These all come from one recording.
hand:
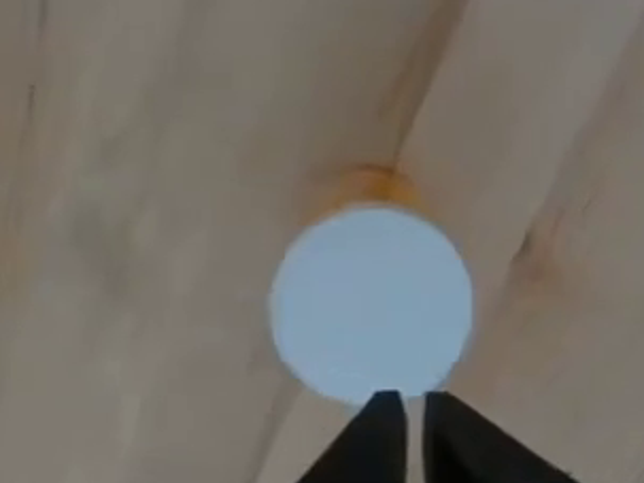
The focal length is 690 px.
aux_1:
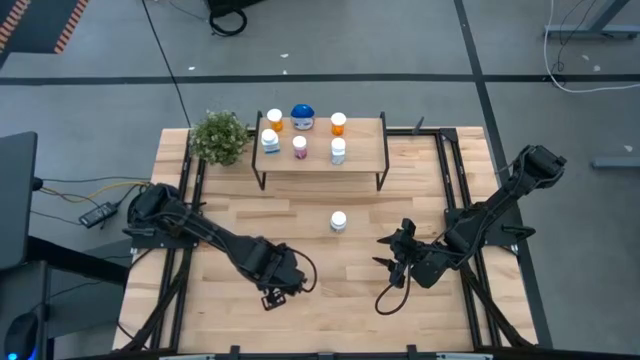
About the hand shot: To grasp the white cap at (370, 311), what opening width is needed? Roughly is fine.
about 4 cm
